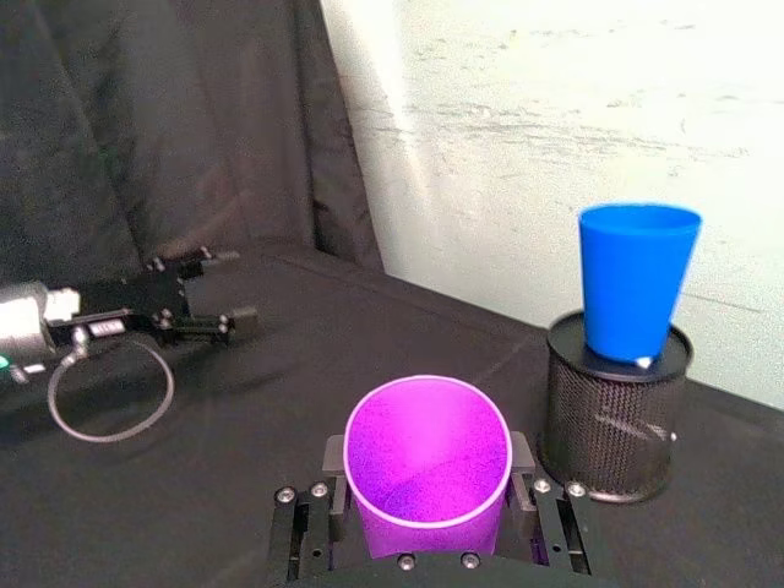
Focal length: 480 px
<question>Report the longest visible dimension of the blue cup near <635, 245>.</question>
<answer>Roughly 9.5 cm.</answer>
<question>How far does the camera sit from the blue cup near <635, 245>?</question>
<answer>It's 24.7 cm away.</answer>
